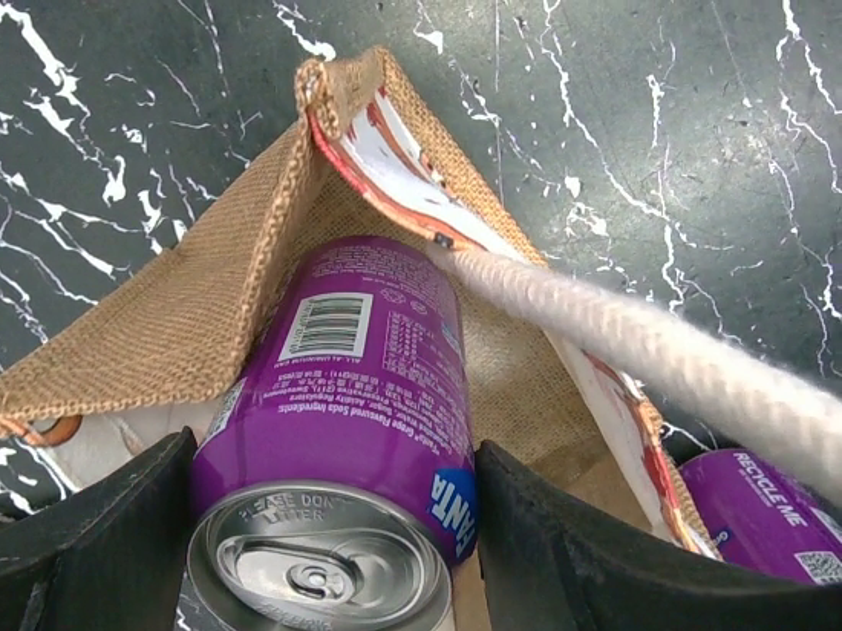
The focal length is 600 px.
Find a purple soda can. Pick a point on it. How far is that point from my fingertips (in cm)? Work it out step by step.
Where the fingertips would meet: at (333, 448), depth ≈ 14.9 cm
Purple soda can: at (337, 504), depth ≈ 10.7 cm
Forward = object depth − fingertip depth = 10.7 − 14.9 = -4.2 cm
Right of the fingertips ≈ 0.1 cm
Down from the fingertips ≈ 0.5 cm
Total distance = √(forward² + right² + down²) = √((-4.2)² + 0.1² + 0.5²) = 4.2 cm
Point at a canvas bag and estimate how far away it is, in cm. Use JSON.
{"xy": [149, 363], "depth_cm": 15.3}
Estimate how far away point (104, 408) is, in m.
0.14
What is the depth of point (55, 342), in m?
0.18
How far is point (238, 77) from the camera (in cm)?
25.1
